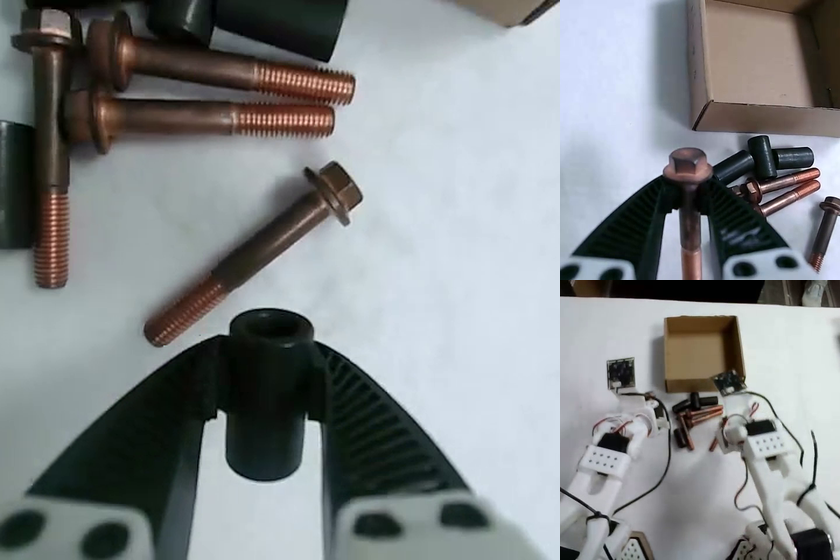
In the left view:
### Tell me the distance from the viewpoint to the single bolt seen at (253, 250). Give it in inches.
6 in

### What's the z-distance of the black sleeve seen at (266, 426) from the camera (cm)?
12 cm

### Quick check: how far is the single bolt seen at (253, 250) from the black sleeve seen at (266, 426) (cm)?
6 cm

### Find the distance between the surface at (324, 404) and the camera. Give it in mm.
111 mm

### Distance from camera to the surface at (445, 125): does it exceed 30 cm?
no

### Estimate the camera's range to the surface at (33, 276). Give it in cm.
17 cm

